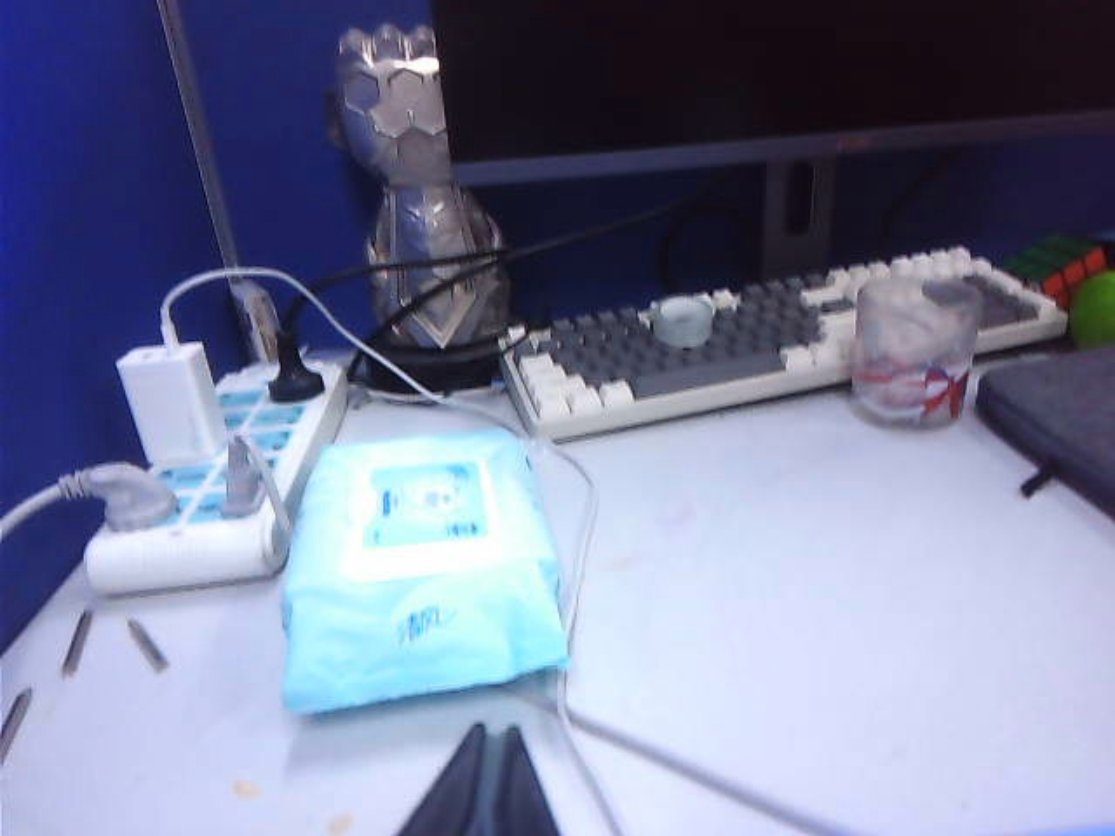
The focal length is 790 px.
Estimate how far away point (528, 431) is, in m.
0.572
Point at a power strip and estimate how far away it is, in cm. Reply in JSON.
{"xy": [211, 479], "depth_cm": 46.9}
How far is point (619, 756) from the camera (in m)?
0.312
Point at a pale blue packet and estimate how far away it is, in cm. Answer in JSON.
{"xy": [427, 565], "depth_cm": 35.0}
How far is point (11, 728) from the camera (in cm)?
35.0
